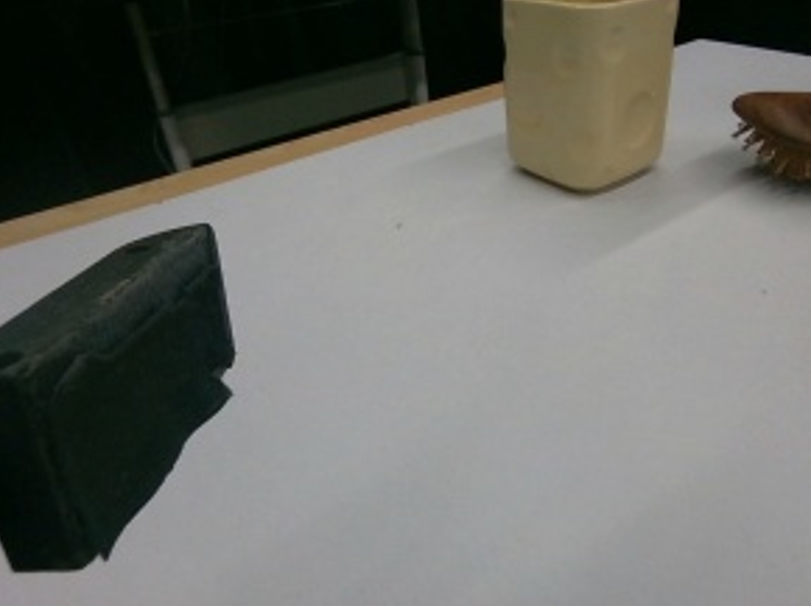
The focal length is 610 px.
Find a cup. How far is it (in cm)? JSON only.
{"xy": [588, 26], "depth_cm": 31.6}
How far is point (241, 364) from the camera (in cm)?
25.6
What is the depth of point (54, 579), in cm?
17.5
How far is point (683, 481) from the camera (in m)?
0.195
